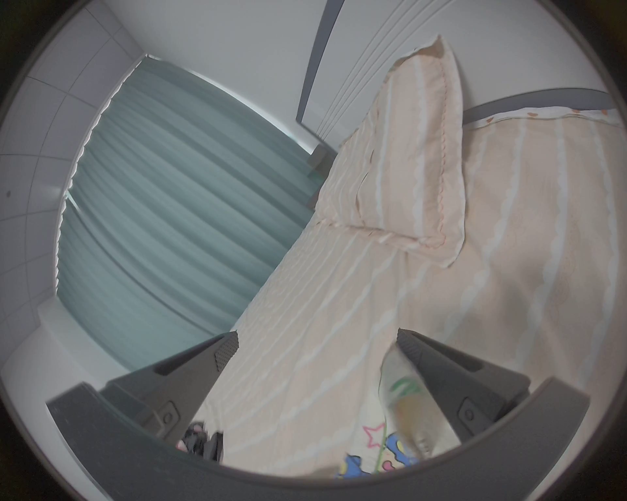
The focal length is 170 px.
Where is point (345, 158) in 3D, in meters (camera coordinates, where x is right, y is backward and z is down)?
(0.126, -0.608, -0.364)

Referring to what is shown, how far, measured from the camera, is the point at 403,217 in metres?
0.242

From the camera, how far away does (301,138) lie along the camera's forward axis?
110.3 centimetres

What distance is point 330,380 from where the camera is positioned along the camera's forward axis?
214 mm

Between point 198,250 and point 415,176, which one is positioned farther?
point 198,250

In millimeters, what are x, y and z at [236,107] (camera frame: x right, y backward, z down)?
(-616, -1024, -1147)

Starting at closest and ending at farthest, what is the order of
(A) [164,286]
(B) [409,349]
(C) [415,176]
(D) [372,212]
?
(B) [409,349]
(C) [415,176]
(D) [372,212]
(A) [164,286]

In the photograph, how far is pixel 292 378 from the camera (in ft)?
0.922

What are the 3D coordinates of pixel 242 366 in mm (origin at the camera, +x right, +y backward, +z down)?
(-259, -516, 425)

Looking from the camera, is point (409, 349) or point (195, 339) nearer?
point (409, 349)

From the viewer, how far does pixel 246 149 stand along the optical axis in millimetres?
1137

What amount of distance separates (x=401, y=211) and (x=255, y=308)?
865 mm

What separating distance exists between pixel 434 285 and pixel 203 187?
1.458m

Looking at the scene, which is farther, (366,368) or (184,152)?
(184,152)

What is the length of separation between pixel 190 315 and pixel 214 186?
1.140 meters

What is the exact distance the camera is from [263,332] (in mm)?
552

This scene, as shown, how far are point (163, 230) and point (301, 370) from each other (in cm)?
149.3

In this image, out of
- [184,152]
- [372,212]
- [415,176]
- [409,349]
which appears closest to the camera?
[409,349]

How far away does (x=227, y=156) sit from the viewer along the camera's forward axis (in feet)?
3.634

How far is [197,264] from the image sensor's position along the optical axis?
1214 mm

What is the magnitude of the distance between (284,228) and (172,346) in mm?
1734

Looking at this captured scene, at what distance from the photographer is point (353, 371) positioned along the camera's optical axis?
19.5cm

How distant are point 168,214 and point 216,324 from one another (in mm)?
1036
